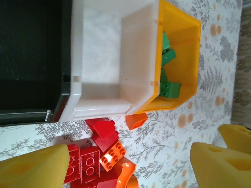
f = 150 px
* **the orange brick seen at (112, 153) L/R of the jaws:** Left.
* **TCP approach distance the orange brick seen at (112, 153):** 12.3 cm.
